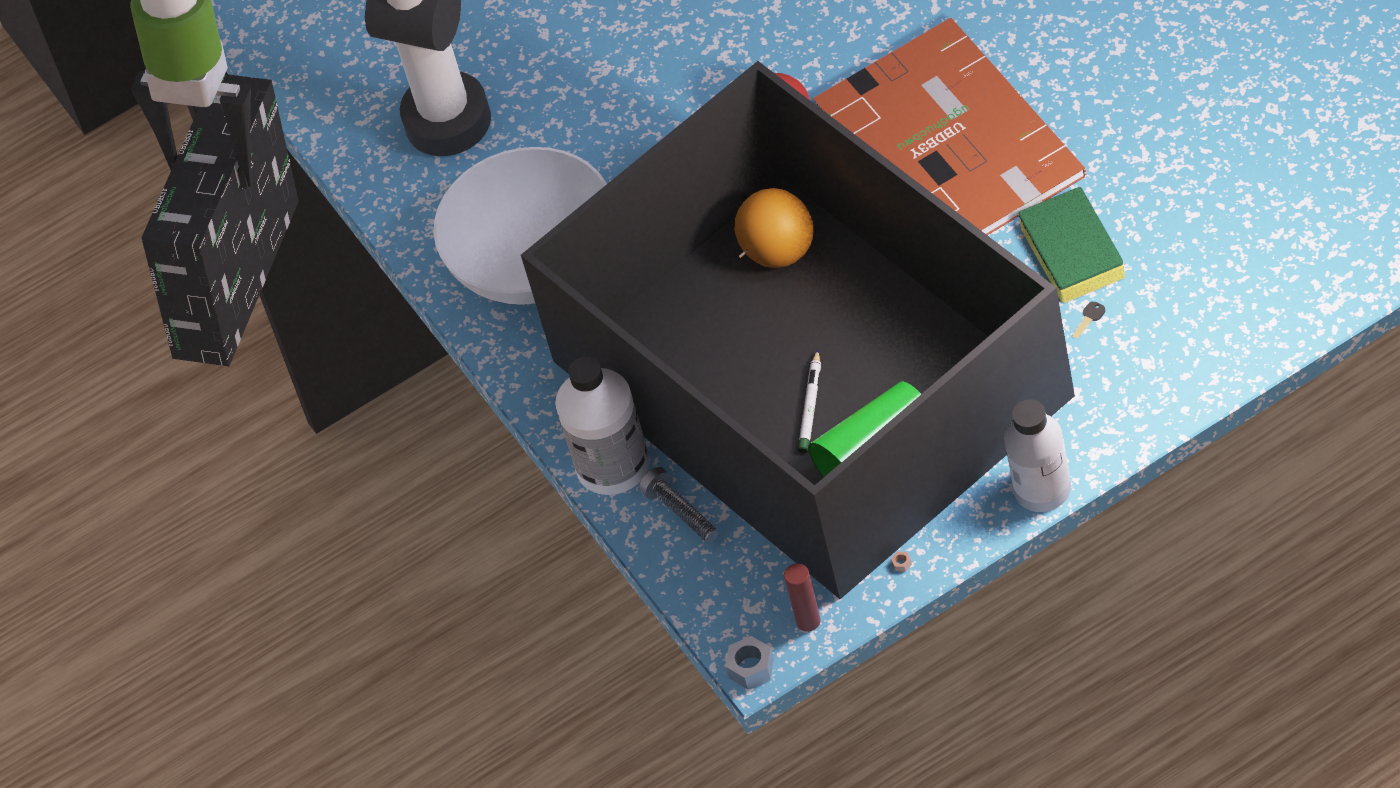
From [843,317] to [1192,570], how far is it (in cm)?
91.5

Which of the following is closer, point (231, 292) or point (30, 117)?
point (231, 292)

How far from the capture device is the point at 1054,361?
15.635 feet

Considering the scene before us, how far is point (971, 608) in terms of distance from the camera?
5.71 meters

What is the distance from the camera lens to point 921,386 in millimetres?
4859

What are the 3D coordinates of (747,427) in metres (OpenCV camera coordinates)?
(0.044, 0.031, 4.863)

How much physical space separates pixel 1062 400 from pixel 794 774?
0.93 m

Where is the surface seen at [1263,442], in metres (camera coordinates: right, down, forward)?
(0.623, 0.054, 5.779)

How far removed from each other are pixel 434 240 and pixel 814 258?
376mm

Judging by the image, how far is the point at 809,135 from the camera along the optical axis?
4.90 metres

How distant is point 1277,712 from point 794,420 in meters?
0.94

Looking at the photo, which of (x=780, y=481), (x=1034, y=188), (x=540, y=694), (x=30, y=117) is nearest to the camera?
(x=780, y=481)

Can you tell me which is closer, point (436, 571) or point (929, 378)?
point (929, 378)

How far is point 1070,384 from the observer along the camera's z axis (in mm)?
4811

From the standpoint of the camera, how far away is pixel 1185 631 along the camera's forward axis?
565.4 centimetres

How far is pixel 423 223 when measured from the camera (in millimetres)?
5067

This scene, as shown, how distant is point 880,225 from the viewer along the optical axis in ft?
16.10
